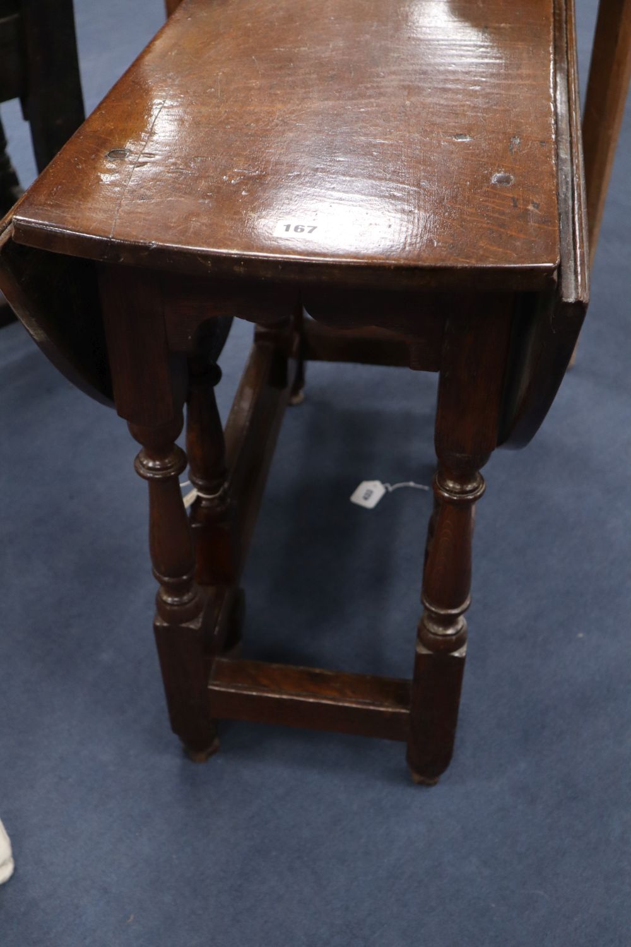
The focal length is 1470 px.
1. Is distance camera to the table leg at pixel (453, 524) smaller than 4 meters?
yes
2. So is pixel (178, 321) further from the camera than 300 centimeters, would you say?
no
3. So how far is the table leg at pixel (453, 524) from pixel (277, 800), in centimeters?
50.9 centimeters
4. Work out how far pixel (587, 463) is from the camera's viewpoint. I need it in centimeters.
261.9 centimeters
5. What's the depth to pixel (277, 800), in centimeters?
205.8 centimeters
